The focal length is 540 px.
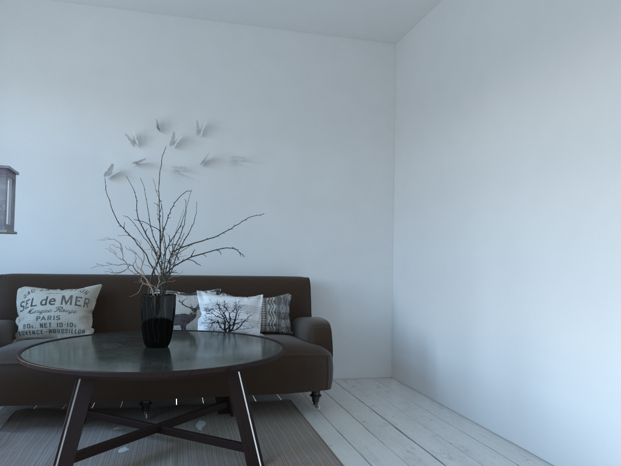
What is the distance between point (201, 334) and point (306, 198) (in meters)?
1.55

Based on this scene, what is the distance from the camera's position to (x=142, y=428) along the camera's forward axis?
2798 millimetres

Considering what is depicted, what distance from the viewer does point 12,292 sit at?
140 inches

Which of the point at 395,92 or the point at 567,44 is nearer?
the point at 567,44

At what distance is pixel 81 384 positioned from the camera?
7.63 feet

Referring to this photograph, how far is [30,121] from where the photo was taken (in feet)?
12.6

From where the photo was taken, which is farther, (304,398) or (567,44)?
(304,398)

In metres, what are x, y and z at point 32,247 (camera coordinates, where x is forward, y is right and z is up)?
(3.82, -1.98, -0.03)

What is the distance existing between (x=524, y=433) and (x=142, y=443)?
1.98m

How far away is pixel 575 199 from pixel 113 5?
343 cm

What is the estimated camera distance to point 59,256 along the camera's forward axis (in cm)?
387

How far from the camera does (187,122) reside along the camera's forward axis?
4.11m

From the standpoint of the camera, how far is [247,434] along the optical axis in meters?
2.48

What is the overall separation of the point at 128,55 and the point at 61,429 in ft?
8.68

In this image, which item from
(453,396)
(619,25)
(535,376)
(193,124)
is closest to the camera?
(619,25)

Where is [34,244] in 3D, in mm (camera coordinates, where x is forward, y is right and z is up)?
(3826, -1965, -10)

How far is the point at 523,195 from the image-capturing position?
9.37ft

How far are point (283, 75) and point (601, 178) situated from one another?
2.69 m

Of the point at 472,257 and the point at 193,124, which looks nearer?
the point at 472,257

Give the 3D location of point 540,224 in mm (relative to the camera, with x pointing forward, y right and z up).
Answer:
(2719, 1164, 91)

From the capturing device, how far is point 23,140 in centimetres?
383

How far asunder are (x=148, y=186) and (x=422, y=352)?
237 cm

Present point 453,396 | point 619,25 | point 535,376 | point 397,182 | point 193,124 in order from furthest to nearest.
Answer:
point 397,182, point 193,124, point 453,396, point 535,376, point 619,25
